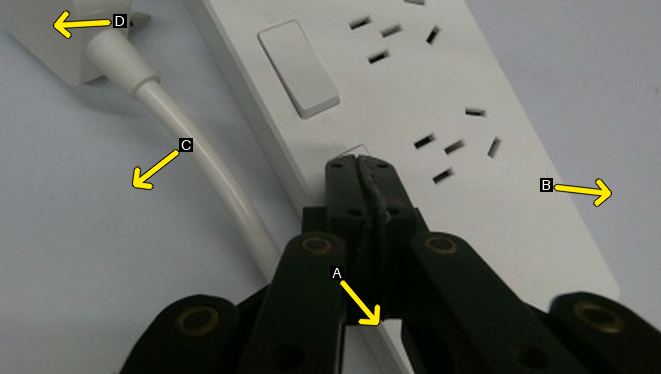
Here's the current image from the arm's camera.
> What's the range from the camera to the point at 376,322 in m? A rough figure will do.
0.11
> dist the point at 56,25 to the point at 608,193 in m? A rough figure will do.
0.22
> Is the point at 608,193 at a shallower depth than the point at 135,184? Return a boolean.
false
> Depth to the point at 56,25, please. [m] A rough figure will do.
0.10
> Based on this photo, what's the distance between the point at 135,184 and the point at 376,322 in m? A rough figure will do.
0.09
